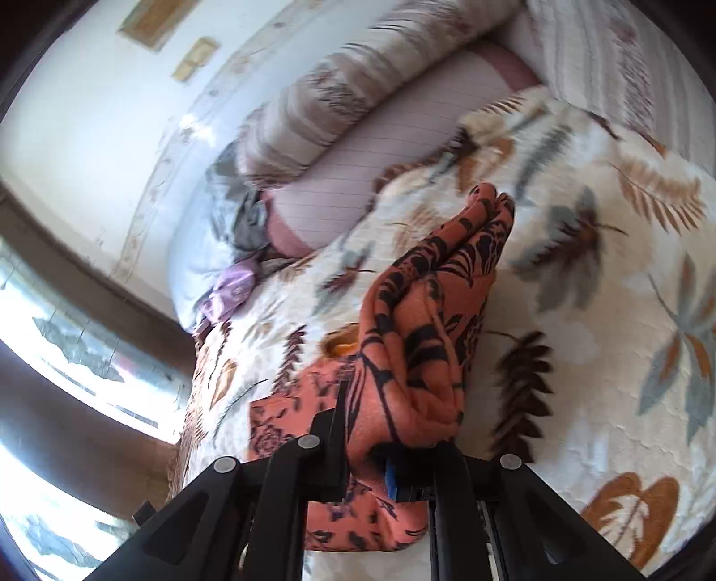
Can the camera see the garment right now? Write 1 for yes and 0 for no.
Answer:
1
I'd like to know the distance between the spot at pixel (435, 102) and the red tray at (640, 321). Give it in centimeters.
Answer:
Not in the image
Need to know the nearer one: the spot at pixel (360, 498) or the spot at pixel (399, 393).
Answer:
spot at pixel (399, 393)
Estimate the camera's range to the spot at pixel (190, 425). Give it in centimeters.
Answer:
65.4
